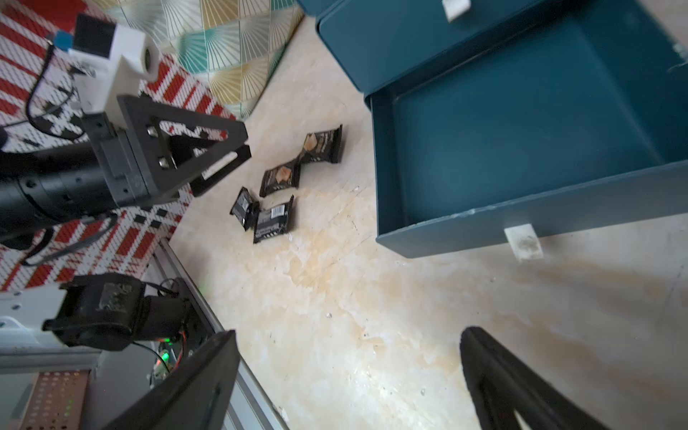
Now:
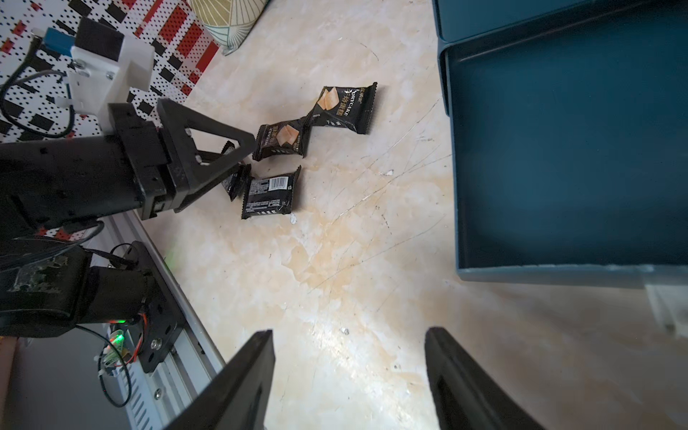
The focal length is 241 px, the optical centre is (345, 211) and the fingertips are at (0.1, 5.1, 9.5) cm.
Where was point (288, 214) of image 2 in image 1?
[286, 234]
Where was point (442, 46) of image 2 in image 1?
[364, 96]
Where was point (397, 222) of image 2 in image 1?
[362, 225]
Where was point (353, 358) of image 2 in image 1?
[335, 335]
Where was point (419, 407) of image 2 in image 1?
[382, 363]
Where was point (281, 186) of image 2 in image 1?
[279, 213]
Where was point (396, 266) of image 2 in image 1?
[363, 257]
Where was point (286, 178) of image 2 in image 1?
[283, 206]
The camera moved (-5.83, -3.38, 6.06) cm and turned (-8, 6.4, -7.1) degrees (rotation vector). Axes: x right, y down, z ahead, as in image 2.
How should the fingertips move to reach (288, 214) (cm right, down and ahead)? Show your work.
Same point in image 1: (286, 234)
Lens distortion: small
Without the rotation = (286, 234) rotated by (8, -6.4, 7.1) degrees = (256, 191)
Disparity in x = 256 - 288 = -32 px
Pixels from centre = 256 - 345 = -89 px
Depth = (focal length * move right - pixels from centre * move ahead) / disparity = (241 * (-5.83) - (-89) * 6.06) / (-32) = (-1405.03 - (-539.34)) / (-32) = -865.69 / (-32) = 27.1 cm
Right of the camera = (x - centre x) * depth / focal length = (288 - 345) * 27.1 / 241 = -6.4 cm
Down from the camera = (y - centre y) * depth / focal length = (214 - 211) * 27.1 / 241 = 0.3 cm
From the fingertips = (right, down, depth) - fingertips = (-6.4, 0.3, 27.1) - (0.1, 5.1, 9.5) = (-6.5, -4.8, 17.6) cm
Between the fingers? no
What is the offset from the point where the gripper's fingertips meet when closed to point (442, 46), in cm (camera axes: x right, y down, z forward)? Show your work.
Same point in image 1: (364, 96)
Lens distortion: small
Without the rotation = (364, 96) rotated by (8, -6.4, 7.1) degrees = (355, 54)
Disparity in x = 355 - 442 = -87 px
Pixels from centre = 355 - 345 = 10 px
Depth = (focal length * move right - pixels from centre * move ahead) / disparity = (241 * (-5.83) - 10 * 6.06) / (-87) = (-1405.03 - 60.6) / (-87) = -1465.63 / (-87) = 16.8 cm
Right of the camera ~ 6.8 cm
Down from the camera ~ -10.7 cm
From the fingertips = (right, down, depth) - fingertips = (6.8, -10.7, 16.8) - (0.1, 5.1, 9.5) = (6.7, -15.8, 7.3) cm
Between the fingers? no
